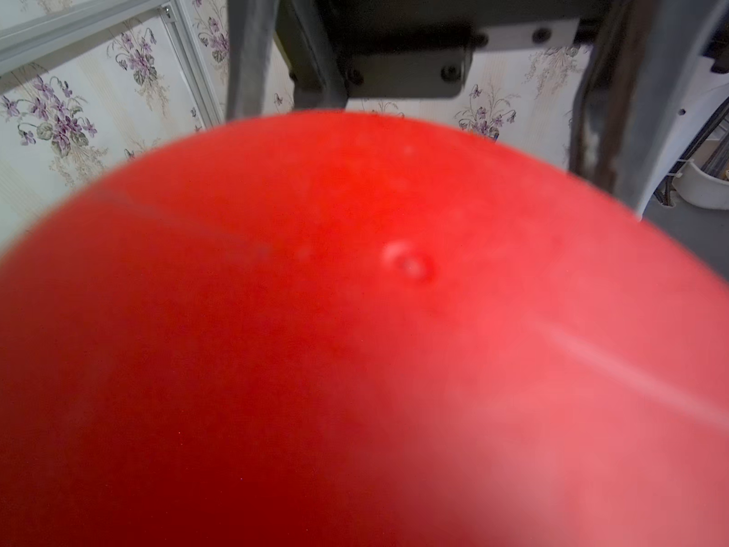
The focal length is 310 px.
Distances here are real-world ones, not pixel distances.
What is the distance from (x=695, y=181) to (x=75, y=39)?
3.630ft

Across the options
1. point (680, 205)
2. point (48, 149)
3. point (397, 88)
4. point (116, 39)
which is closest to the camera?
point (397, 88)

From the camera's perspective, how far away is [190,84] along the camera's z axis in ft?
2.199

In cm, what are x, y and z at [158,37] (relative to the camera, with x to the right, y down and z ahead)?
(-41.8, -44.9, 58.4)

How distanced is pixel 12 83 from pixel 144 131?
8.10 inches

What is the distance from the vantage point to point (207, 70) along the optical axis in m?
0.671

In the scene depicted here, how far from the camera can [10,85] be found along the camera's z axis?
1.225 feet

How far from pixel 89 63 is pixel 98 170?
0.160m

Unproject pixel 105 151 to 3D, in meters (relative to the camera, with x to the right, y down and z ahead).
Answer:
(-0.462, -0.203, 0.508)

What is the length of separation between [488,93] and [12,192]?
0.834 metres

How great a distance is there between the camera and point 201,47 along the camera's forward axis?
641 mm

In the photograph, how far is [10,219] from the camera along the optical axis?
0.385 metres

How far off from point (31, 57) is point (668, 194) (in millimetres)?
1132

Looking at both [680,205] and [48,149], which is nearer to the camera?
[48,149]

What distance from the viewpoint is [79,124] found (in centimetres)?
46.0

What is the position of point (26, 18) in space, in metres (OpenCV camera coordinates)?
(-0.467, -0.330, 0.382)

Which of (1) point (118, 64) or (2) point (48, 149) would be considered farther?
(1) point (118, 64)

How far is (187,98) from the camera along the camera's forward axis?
2.208ft

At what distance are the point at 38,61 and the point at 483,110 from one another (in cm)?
77.9

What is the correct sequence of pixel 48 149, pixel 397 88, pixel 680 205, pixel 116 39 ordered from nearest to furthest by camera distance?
pixel 397 88, pixel 48 149, pixel 116 39, pixel 680 205

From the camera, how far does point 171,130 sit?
0.641m

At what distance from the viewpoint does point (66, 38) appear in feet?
1.310
